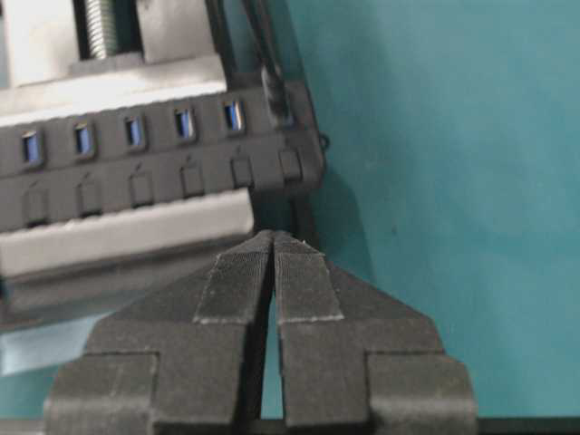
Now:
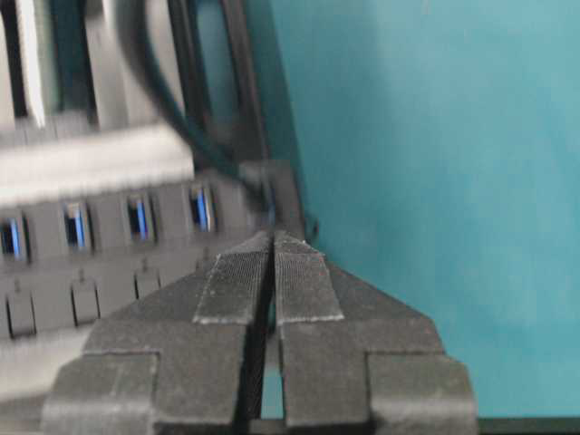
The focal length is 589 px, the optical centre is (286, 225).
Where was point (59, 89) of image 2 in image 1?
[115, 37]
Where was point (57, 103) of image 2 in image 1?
[116, 49]
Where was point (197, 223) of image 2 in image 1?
[230, 126]
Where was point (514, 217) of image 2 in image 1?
[496, 147]
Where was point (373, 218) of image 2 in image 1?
[375, 151]
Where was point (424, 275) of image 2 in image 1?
[422, 195]
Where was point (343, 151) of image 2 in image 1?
[347, 98]
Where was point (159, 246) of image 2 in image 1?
[200, 145]
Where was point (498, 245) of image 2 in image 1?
[484, 169]
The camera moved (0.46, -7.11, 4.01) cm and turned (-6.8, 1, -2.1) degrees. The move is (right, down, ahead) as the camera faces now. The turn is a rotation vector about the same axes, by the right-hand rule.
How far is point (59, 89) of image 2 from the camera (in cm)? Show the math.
In image 1: (115, 37)
Lens distortion: small
Corrected for the turn = (115, 37) rotated by (6.8, -1, 2.1) degrees = (104, -52)
Shift in y = -52 - 89 = -141 px
Pixels from centre = -52 - 225 = -277 px
Depth = (focal length * move down - pixels from centre * move ahead) / shift = (589 * (-7.11) - (-277) * 4.01) / (-141) = (-4187.79 - (-1110.77)) / (-141) = -3077.02 / (-141) = 21.8 cm
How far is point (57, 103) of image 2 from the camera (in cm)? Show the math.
In image 1: (116, 49)
Lens distortion: small
Corrected for the turn = (116, 49) rotated by (6.8, -1, 2.1) degrees = (105, -38)
Shift in y = -38 - 103 = -141 px
Pixels from centre = -38 - 225 = -263 px
Depth = (focal length * move down - pixels from centre * move ahead) / shift = (589 * (-7.11) - (-263) * 4.01) / (-141) = (-4187.79 - (-1054.63)) / (-141) = -3133.16 / (-141) = 22.2 cm
